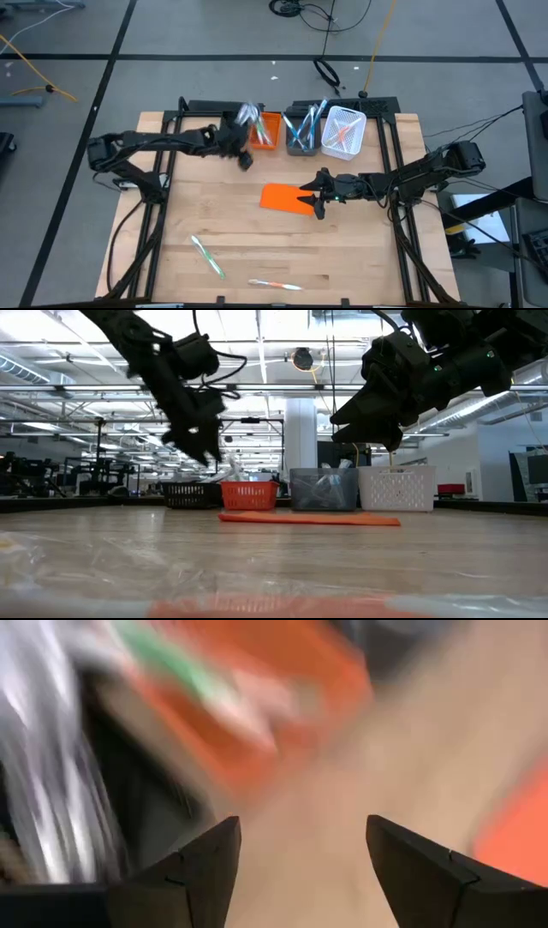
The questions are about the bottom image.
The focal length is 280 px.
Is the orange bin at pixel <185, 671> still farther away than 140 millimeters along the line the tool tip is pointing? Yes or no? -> No
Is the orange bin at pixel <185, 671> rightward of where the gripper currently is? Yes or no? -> No
